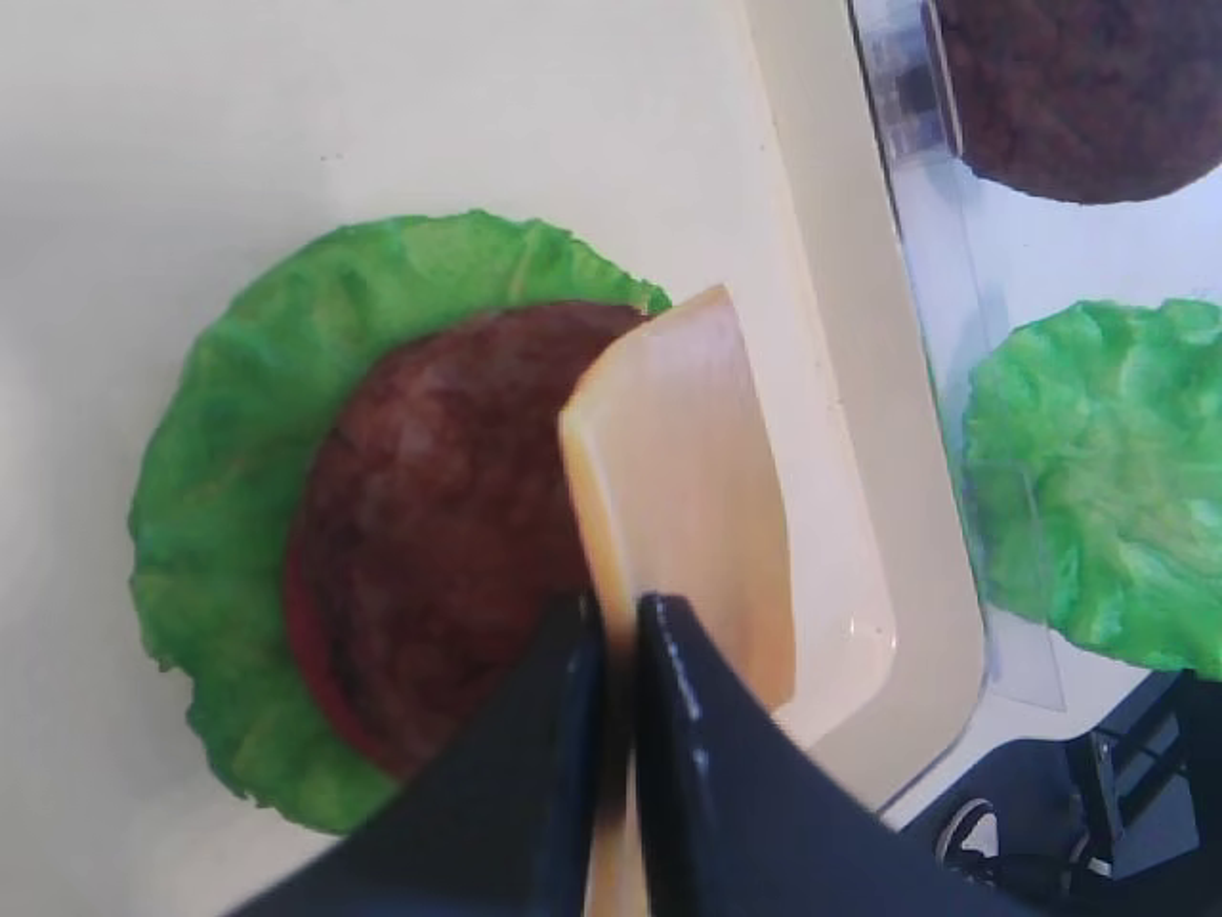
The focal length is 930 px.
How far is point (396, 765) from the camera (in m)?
0.166
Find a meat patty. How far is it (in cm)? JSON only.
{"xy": [434, 533], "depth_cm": 15.7}
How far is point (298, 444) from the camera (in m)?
0.161
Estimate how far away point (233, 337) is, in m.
0.157
